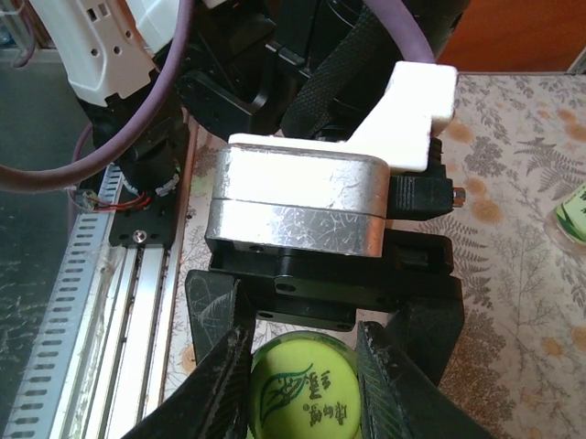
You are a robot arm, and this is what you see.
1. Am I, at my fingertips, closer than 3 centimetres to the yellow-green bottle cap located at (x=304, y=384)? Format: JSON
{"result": true}
